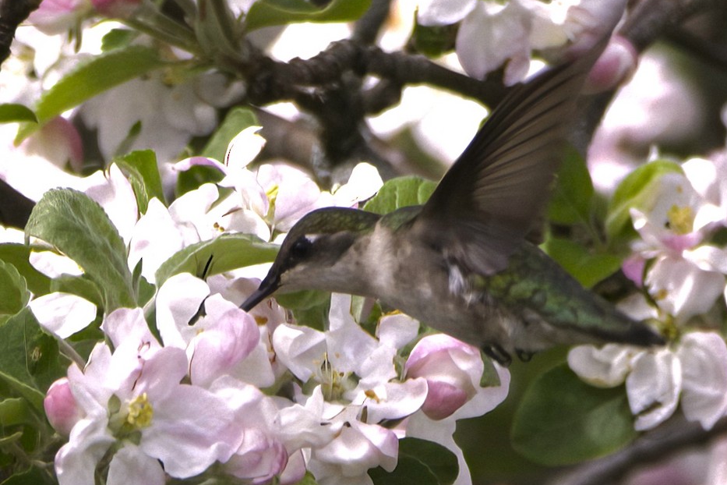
> What distance is there between the hummingbird at (469, 239) and the cluster of blossoms at (244, 395)?
around 7.9 cm
> camera to the hummingbird at (469, 239) distance pls
around 41.1 cm
